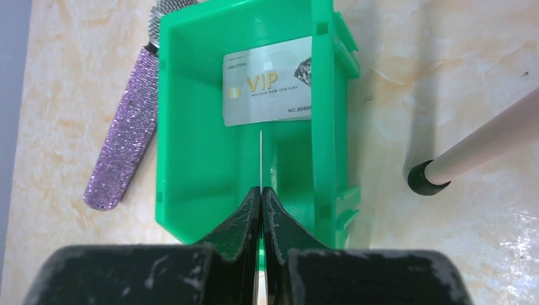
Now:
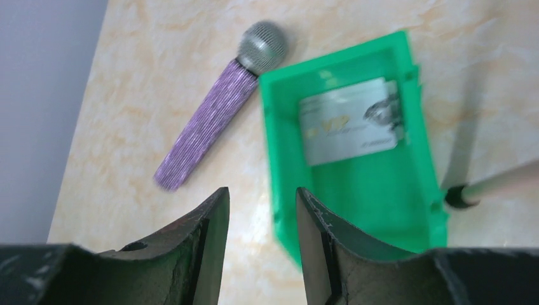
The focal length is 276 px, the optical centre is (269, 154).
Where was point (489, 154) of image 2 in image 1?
[458, 116]
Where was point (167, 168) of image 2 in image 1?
[96, 184]
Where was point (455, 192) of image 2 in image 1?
[418, 171]
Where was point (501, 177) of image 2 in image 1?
[465, 144]
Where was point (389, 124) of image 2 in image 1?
hidden
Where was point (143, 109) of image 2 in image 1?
[76, 120]
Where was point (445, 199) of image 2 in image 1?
[407, 180]
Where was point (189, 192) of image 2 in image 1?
[129, 208]
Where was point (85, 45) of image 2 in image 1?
[17, 58]
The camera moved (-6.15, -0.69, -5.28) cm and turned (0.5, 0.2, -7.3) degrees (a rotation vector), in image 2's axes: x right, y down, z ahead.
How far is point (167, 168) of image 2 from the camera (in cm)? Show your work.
In image 1: (96, 184)
Lens distortion: small
Corrected for the turn = (96, 184) rotated by (-0.5, -0.2, 7.3) degrees = (92, 164)
Disparity in x = 92 - 167 = -75 px
Pixels from centre = 92 - 269 = -177 px
Depth = (focal length * move right - pixels from centre * move ahead) / disparity = (276 * (-6.15) - (-177) * (-5.28)) / (-75) = (-1697.4 - 934.56) / (-75) = -2631.96 / (-75) = 35.1 cm
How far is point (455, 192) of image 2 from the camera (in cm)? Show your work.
In image 1: (418, 171)
Lens distortion: small
Corrected for the turn = (418, 171) rotated by (-0.5, -0.2, 7.3) degrees = (413, 192)
Disparity in x = 413 - 455 = -42 px
Pixels from centre = 413 - 269 = 144 px
Depth = (focal length * move right - pixels from centre * move ahead) / disparity = (276 * (-6.15) - 144 * (-5.28)) / (-42) = (-1697.4 - (-760.32)) / (-42) = -937.08 / (-42) = 22.3 cm
